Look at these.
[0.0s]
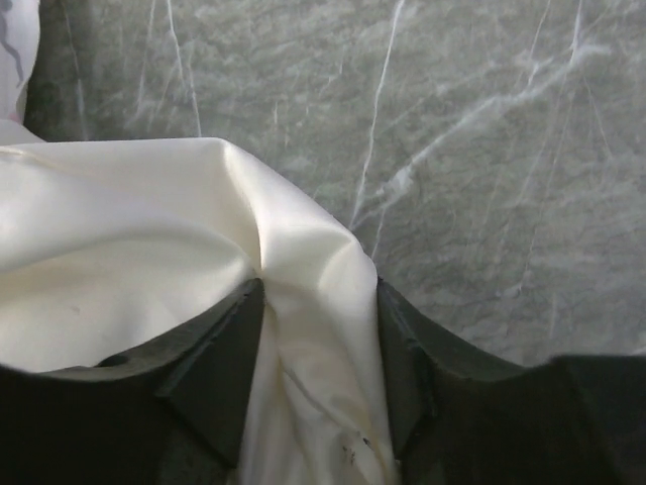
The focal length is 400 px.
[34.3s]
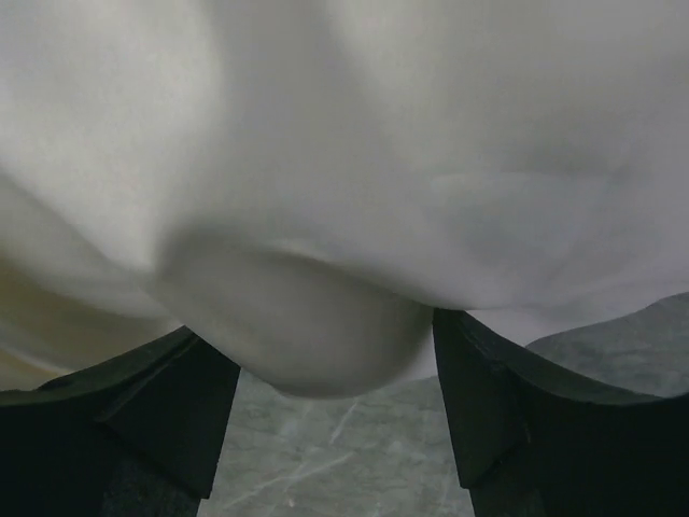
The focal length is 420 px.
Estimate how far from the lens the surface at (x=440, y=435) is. About 251 mm.
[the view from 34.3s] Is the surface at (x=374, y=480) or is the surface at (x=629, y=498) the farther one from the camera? The more distant is the surface at (x=374, y=480).
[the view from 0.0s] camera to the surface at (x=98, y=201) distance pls Depth: 171 mm.
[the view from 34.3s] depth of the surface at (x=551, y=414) About 61 mm from the camera.
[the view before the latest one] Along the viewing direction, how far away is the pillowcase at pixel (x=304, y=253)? I'd estimate 146 mm.
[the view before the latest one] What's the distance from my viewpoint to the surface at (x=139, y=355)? I'd estimate 79 mm.
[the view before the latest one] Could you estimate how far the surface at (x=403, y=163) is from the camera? Depth: 276 mm.
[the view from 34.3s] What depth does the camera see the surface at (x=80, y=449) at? The camera is 62 mm from the surface at (x=80, y=449).
